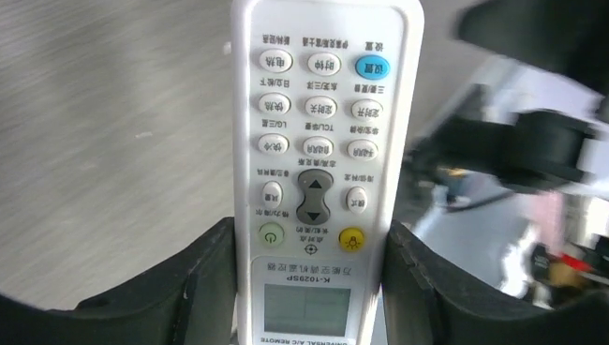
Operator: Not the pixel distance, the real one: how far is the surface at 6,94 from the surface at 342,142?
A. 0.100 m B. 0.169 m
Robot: B
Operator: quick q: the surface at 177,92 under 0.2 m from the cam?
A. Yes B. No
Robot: B
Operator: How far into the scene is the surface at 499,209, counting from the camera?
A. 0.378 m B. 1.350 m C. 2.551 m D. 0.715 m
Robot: D
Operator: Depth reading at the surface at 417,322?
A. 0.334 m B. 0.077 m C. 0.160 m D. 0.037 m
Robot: B
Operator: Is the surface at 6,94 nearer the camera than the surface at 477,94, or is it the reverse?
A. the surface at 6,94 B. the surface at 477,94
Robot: A
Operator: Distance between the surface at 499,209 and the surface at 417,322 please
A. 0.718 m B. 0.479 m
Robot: A
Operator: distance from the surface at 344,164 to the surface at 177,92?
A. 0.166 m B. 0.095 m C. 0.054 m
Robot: A
